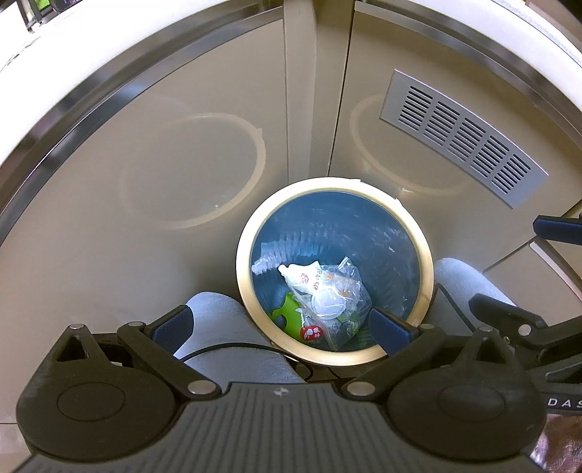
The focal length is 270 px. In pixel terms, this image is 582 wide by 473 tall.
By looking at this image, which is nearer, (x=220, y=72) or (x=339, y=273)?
(x=220, y=72)

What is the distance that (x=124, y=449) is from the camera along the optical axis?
0.110 feet

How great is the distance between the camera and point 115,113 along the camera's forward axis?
0.145m

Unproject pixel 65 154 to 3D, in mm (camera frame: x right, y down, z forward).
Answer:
(-142, -58, 127)

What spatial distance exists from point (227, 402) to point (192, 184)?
0.249 metres

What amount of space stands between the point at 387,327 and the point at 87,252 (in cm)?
22.5

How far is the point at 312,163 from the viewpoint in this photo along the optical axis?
0.509 metres

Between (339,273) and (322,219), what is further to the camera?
(339,273)

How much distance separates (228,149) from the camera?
287 mm

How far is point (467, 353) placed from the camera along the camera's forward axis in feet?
0.215

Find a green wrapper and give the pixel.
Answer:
(289,309)

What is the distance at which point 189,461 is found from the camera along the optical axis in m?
0.035

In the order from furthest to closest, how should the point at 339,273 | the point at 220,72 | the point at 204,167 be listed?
1. the point at 339,273
2. the point at 204,167
3. the point at 220,72

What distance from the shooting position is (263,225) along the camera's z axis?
398mm

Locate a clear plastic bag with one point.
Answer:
[337,298]

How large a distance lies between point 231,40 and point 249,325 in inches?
12.35

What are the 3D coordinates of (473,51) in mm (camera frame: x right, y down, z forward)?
(188, -191, 166)

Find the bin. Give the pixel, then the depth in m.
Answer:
(426, 267), 0.360 m

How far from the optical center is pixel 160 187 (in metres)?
0.228

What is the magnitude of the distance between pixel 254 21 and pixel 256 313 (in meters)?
0.329
